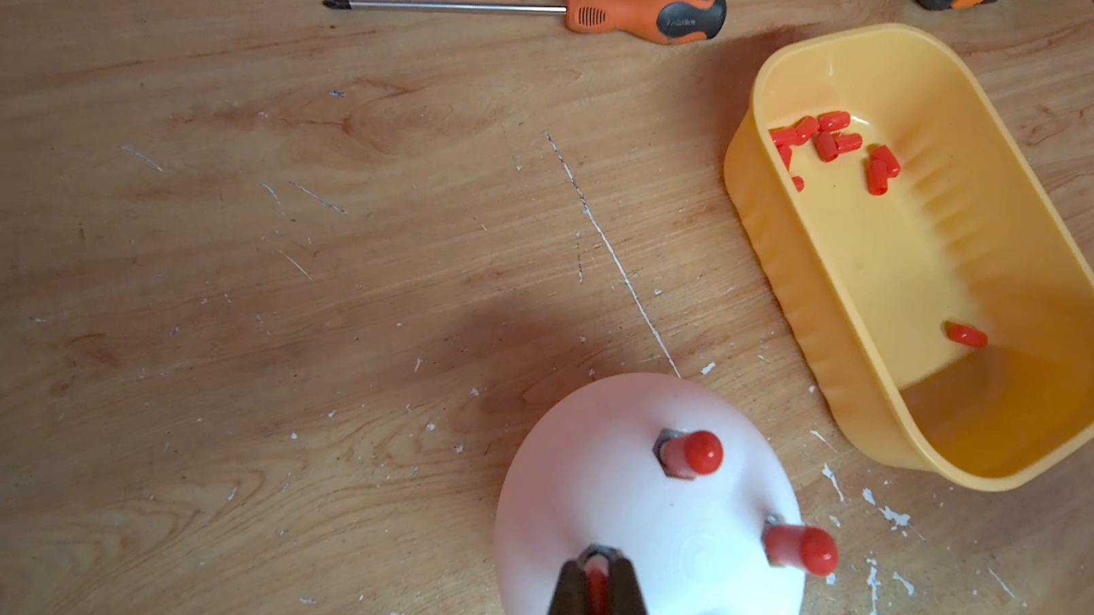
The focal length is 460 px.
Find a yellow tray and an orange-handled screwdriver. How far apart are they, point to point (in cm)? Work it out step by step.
Yellow tray: pixel (961, 249), depth ≈ 31.5 cm
Orange-handled screwdriver: pixel (666, 11), depth ≈ 30.2 cm
Offset across the image ≈ 25.1 cm
Depth offset = 31.5 - 30.2 = 1.3 cm
Distance = sqrt(offset across the image^2 + depth offset^2) = sqrt(25.1^2 + 1.3^2) = 25.1 cm
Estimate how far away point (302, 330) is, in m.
0.24
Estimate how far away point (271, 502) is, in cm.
21.4
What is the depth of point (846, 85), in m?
0.31
